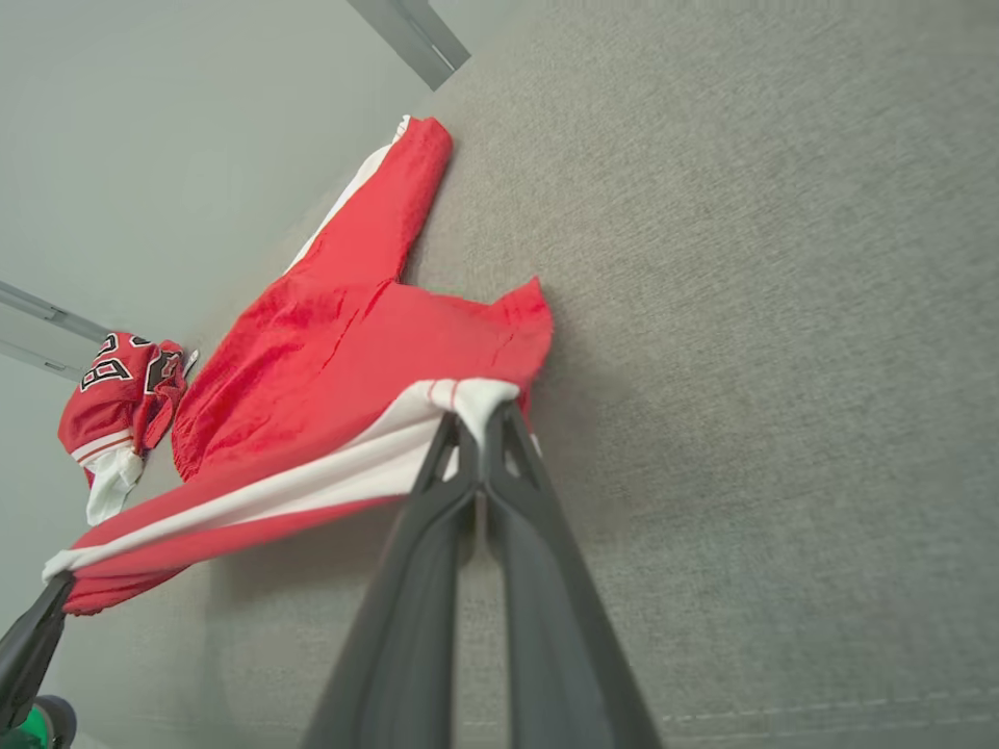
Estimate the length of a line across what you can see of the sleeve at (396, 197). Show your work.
True size: about 12.7 cm
Edges: (337, 279), (445, 131)
Apparent size = sqrt((445 - 337)^2 + (279 - 131)^2) = 183 px
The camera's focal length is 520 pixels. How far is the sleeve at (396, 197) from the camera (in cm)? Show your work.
Depth = focal length * true size / apparent size = 520 * 12.7 / 183 = 36.1 cm
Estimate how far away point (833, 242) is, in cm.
16.8
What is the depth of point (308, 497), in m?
0.189
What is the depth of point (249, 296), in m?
0.527
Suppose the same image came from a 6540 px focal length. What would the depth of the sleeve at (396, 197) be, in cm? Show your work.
Depth = focal length * true size / apparent size = 6540 * 12.7 / 183 = 453.9 cm
